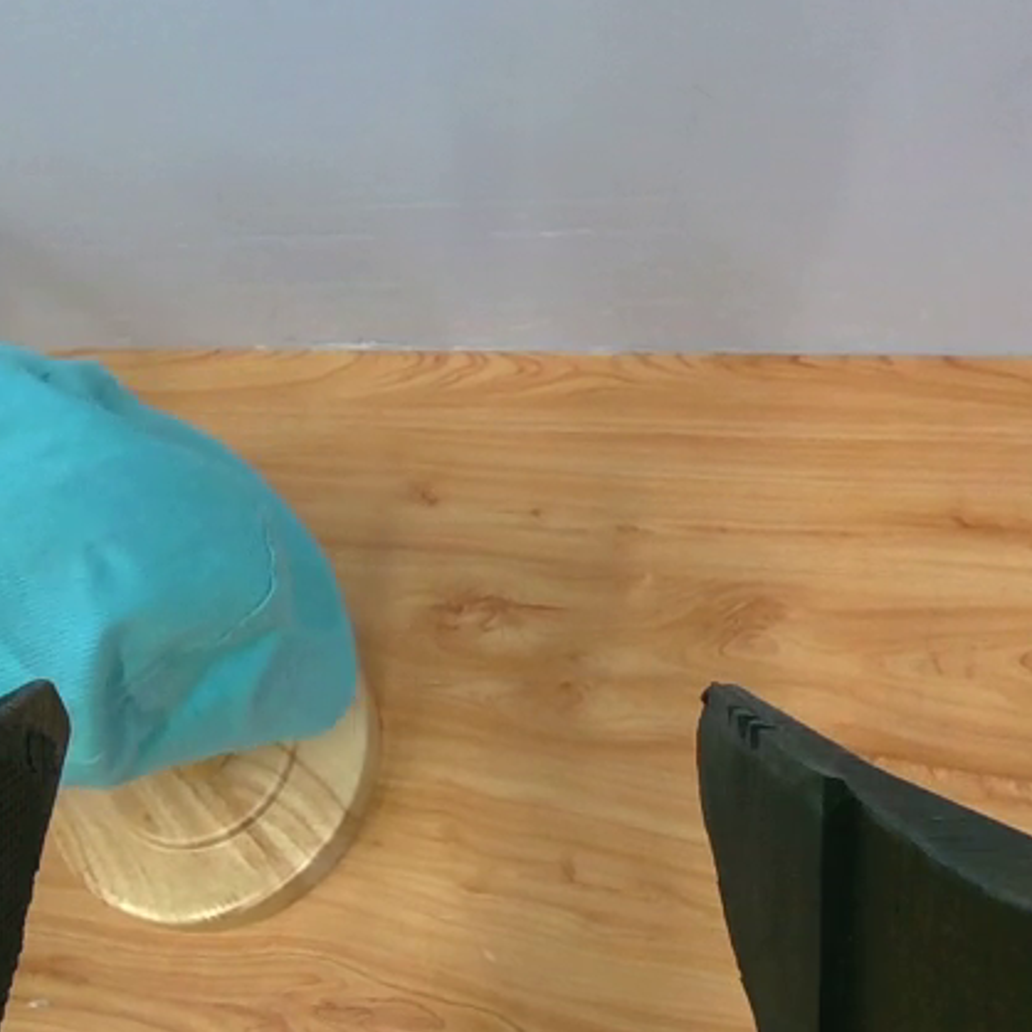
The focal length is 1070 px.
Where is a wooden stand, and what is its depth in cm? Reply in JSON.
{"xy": [213, 838], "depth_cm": 44.7}
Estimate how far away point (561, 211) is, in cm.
46.1
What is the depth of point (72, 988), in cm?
45.7
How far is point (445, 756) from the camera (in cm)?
46.6
